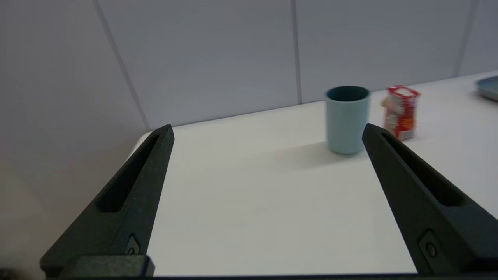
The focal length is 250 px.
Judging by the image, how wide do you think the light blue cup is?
Somewhere near 65 millimeters.

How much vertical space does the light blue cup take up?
Its top is 104 millimeters up.

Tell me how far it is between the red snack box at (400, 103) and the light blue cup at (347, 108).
111 millimeters or so.

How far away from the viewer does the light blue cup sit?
The depth is 389 millimeters.

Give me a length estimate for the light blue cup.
Somewhere around 120 millimeters.

